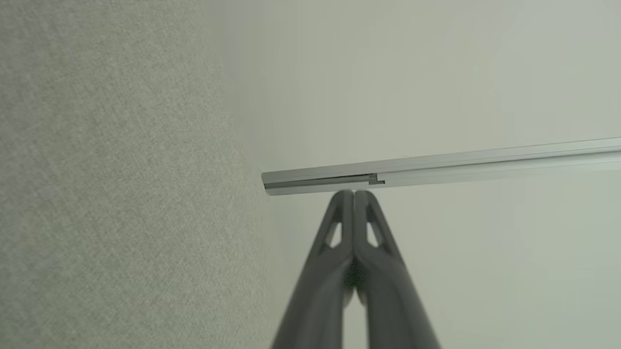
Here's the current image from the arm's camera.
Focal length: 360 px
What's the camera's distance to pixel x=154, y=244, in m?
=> Around 0.237 m
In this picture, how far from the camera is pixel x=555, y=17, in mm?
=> Around 543 mm
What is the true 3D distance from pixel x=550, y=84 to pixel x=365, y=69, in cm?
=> Around 34.1 cm
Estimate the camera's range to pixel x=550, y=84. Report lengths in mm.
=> Around 591 mm
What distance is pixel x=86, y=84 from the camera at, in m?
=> Around 0.204 m
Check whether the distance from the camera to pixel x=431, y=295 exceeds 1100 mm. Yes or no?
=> No
